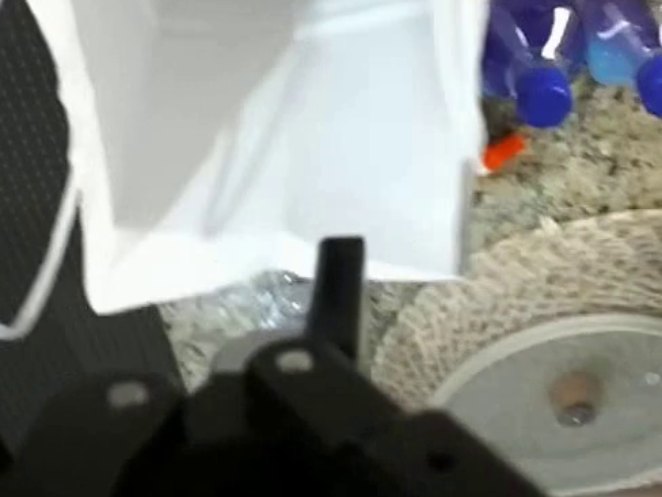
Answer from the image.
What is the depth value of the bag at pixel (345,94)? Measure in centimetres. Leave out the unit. 44.6
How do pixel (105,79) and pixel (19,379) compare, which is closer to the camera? pixel (105,79)
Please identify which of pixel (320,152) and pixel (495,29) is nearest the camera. pixel (320,152)
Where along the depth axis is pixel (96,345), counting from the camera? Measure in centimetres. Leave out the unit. 208.0
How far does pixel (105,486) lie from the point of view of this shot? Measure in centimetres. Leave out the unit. 10.0
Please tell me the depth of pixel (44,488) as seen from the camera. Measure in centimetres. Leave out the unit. 10.0
